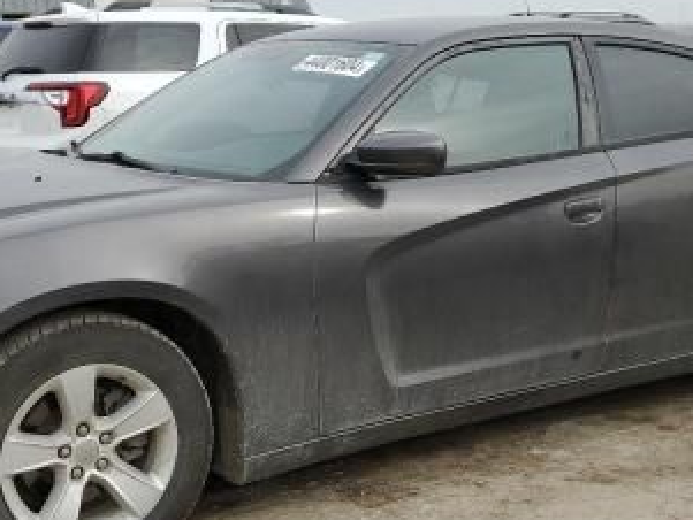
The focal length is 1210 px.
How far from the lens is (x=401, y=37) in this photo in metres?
4.17

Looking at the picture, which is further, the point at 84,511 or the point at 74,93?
the point at 74,93

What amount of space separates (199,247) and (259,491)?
3.33 feet

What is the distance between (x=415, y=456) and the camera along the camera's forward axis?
429 cm

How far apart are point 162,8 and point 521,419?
608cm

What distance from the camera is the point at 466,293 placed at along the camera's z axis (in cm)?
385

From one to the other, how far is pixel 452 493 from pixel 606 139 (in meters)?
1.37

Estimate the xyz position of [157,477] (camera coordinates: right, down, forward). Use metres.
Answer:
(-0.53, 0.61, 3.35)

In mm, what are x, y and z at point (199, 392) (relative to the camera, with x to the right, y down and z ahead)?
(-415, 373, 3378)

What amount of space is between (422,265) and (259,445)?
0.76 meters

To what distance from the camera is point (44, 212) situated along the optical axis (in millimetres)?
3380

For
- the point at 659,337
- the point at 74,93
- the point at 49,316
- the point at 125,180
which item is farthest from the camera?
the point at 74,93

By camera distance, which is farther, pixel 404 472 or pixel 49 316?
pixel 404 472

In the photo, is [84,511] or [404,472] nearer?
[84,511]

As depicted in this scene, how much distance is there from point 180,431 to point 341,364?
56 centimetres

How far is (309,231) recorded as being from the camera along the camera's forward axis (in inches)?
140

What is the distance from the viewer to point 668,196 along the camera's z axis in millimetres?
4367

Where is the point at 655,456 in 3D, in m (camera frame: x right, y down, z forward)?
(1.10, 0.70, 4.34)

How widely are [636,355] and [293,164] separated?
1.52m

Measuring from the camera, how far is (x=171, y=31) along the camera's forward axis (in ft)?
31.0

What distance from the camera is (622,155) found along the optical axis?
431cm

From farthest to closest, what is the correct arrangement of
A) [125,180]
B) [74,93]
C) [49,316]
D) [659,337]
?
[74,93] > [659,337] > [125,180] > [49,316]

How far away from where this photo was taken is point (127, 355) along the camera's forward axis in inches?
127
